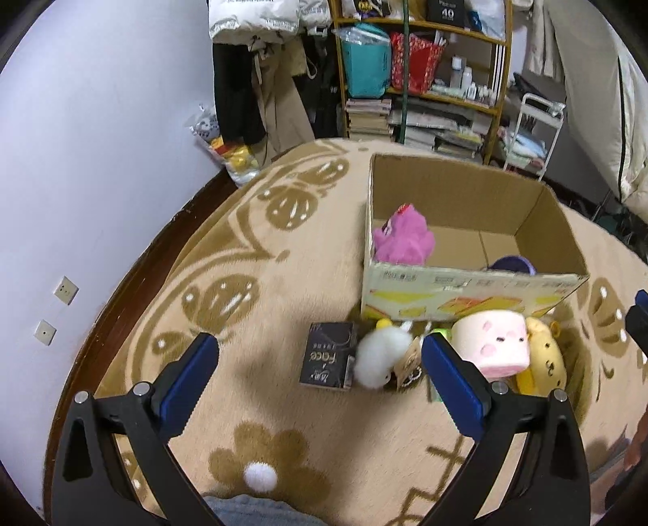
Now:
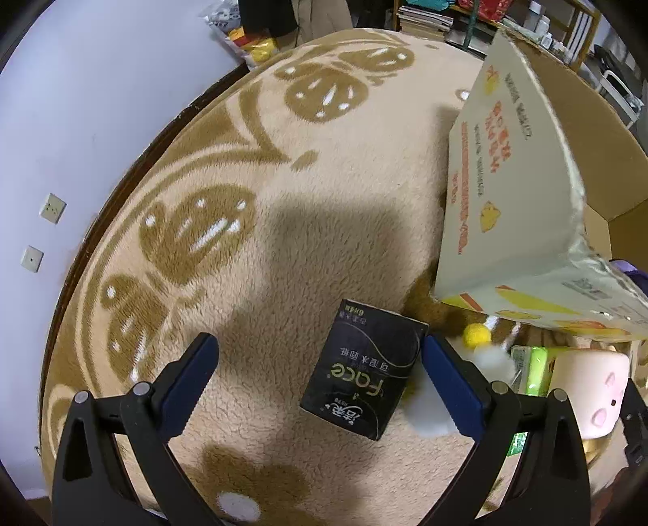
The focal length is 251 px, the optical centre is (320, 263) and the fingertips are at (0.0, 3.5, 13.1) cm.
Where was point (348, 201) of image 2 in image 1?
[310, 275]
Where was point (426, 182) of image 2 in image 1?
[352, 256]
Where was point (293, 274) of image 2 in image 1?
[283, 317]
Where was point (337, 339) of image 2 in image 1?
[310, 341]
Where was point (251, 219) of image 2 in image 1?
[256, 292]
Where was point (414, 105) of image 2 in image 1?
[346, 207]
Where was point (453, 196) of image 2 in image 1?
[366, 261]
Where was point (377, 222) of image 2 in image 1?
[327, 284]
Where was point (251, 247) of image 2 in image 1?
[258, 306]
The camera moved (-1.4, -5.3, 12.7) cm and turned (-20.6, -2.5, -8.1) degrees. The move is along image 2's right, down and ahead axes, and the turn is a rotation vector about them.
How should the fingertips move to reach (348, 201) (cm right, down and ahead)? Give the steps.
Match in image 1: (310, 275)
Lens distortion: too large to triangulate
Depth by eye ≈ 16.4 cm
Right of the camera ≈ 1.9 cm
Down from the camera ≈ -4.2 cm
Offset = (right, down, depth) − fingertips = (1.9, -4.2, 16.4) − (0.0, 3.5, 13.1) = (1.9, -7.7, 3.3) cm
Between the fingers? no
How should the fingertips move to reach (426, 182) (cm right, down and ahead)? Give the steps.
Match in image 1: (352, 256)
Lens distortion: too large to triangulate
Depth by eye ≈ 16.3 cm
Right of the camera ≈ 7.7 cm
Down from the camera ≈ -5.9 cm
Offset = (right, down, depth) − fingertips = (7.7, -5.9, 16.3) − (0.0, 3.5, 13.1) = (7.7, -9.4, 3.2) cm
Between the fingers? no
